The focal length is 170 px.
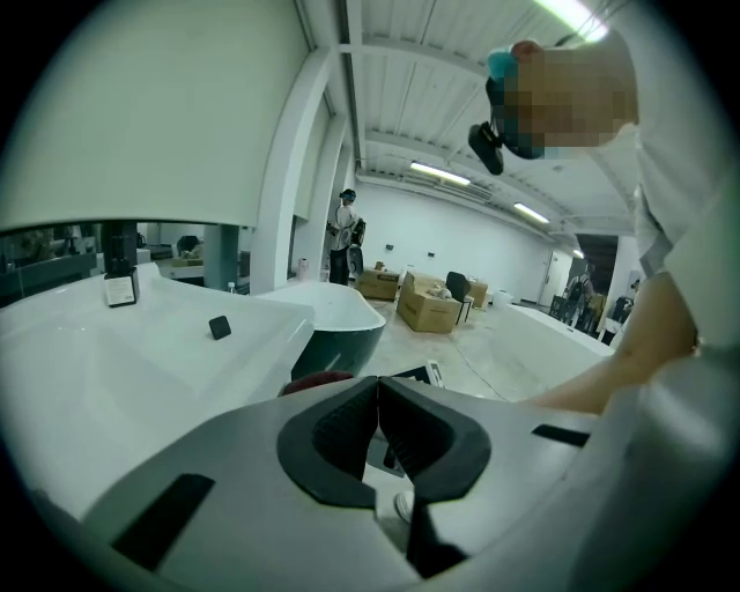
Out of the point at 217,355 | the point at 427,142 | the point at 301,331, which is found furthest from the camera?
the point at 427,142

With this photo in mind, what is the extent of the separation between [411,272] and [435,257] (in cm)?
202.2

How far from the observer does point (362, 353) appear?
0.657 m

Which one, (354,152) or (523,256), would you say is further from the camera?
(523,256)

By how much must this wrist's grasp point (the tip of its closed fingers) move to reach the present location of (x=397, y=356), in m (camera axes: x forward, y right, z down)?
(1.456, 0.219, 0.535)

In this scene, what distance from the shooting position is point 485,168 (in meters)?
2.396

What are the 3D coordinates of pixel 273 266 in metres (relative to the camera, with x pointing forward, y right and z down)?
(1.077, -0.669, -0.184)

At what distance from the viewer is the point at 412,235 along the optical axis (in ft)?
13.362

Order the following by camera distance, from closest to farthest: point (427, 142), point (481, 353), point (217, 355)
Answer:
point (217, 355) → point (481, 353) → point (427, 142)

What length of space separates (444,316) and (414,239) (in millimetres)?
2531

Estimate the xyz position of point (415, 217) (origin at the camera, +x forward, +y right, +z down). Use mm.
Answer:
(3954, 1032, -1832)

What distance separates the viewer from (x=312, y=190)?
1777 mm

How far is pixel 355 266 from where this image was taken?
8.028ft

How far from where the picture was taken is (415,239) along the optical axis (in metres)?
4.107

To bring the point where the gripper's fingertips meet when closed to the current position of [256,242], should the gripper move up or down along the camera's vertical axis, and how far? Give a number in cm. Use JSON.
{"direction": "up", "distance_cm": 40.0}

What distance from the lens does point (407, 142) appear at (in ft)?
7.545

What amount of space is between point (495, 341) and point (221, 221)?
311.1cm

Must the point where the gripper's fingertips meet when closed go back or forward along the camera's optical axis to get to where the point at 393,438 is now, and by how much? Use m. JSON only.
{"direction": "back", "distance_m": 0.023}

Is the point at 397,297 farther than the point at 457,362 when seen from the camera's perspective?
Yes

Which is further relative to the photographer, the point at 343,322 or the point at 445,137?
the point at 445,137

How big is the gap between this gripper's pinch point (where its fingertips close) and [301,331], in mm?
173

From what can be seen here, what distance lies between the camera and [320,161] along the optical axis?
169.9cm

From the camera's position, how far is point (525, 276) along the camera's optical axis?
172.49 inches

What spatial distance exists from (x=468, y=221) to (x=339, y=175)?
3351mm

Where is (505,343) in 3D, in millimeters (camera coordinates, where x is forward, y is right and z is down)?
(1972, 1789, 678)

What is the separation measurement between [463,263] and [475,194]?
1.727m

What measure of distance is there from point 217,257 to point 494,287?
5.800m
